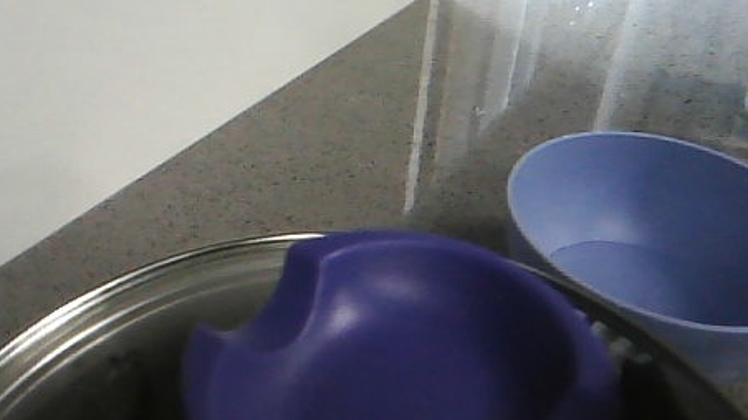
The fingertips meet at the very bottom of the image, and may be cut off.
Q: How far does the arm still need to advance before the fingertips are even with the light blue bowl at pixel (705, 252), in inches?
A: 11.6 inches
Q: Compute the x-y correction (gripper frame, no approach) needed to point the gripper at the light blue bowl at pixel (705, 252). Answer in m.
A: right: 0.172 metres, then down: 0.117 metres
